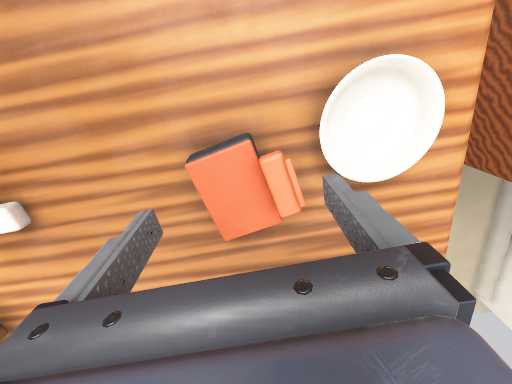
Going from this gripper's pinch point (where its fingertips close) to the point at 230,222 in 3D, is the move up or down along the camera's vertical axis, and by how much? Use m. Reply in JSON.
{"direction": "down", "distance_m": 0.023}

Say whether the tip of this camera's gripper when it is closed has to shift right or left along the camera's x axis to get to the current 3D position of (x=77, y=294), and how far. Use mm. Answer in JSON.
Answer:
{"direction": "left", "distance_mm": 59}

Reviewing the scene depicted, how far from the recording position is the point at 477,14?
8.06 inches

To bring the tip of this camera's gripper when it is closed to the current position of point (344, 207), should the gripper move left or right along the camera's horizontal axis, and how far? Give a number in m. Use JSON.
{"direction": "right", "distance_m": 0.054}

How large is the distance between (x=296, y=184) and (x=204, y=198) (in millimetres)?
92

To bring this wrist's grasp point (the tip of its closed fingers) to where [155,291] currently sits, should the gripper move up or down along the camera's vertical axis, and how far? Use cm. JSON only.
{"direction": "down", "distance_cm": 2.0}

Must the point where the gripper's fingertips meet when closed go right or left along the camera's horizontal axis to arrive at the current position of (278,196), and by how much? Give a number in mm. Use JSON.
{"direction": "right", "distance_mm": 32}

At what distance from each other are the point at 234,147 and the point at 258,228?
0.091 metres

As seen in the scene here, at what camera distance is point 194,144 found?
0.246m

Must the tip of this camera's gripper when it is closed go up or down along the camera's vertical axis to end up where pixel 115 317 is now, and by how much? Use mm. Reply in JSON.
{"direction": "down", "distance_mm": 24}

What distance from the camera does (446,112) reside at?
0.786 feet

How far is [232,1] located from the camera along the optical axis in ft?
0.642

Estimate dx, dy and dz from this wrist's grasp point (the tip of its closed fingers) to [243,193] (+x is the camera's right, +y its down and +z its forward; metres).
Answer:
(-0.001, -0.007, 0.079)

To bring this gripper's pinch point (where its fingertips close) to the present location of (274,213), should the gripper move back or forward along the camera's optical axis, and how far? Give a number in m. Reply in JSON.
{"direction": "forward", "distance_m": 0.090}

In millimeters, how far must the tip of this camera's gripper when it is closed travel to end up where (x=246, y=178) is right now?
75

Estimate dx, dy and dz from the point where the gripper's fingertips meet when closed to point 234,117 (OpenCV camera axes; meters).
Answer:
(-0.010, -0.084, 0.080)

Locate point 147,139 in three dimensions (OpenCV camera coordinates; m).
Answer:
(-0.112, -0.054, 0.242)

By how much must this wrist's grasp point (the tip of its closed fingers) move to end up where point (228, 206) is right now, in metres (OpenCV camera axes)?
(-0.017, 0.006, 0.085)

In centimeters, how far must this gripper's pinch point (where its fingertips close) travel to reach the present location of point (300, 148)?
12.5

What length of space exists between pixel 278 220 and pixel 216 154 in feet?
0.309
